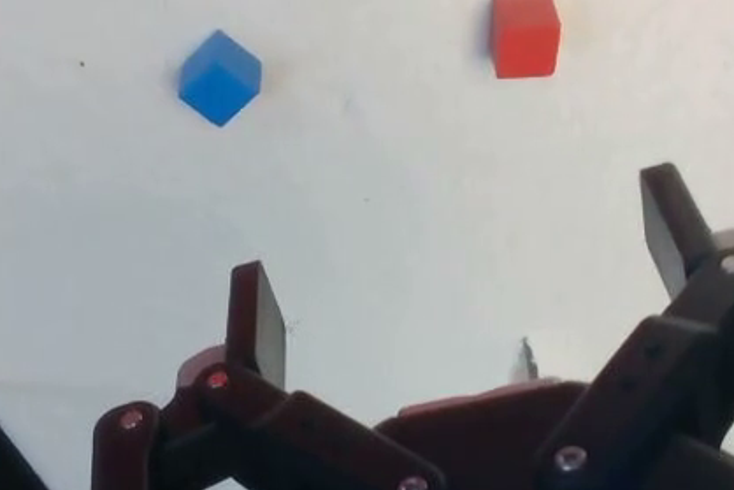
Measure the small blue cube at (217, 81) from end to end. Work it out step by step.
Actual span ~ 3.9 cm
Opposite edges: (193, 105), (248, 51)
Apparent span = sqrt((248 - 193)**2 + (105 - 51)**2) = 77 px
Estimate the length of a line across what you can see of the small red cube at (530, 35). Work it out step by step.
Actual span ~ 3.2 cm
Opposite edges: (490, 35), (559, 35)
Apparent span = 559 - 490 = 69 px
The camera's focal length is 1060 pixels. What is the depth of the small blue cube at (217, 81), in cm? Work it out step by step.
Depth = focal length * actual span / apparent span = 1060 * 3.9 / 77 = 53.7 cm
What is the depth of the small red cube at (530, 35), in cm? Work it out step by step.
Depth = focal length * actual span / apparent span = 1060 * 3.2 / 69 = 49.2 cm
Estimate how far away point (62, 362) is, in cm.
72.4
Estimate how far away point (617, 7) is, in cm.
52.8
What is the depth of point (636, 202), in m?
0.621
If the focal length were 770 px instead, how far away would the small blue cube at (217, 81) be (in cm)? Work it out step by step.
Depth = focal length * actual span / apparent span = 770 * 3.9 / 77 = 39.0 cm
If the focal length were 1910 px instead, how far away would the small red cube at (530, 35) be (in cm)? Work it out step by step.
Depth = focal length * actual span / apparent span = 1910 * 3.2 / 69 = 88.6 cm
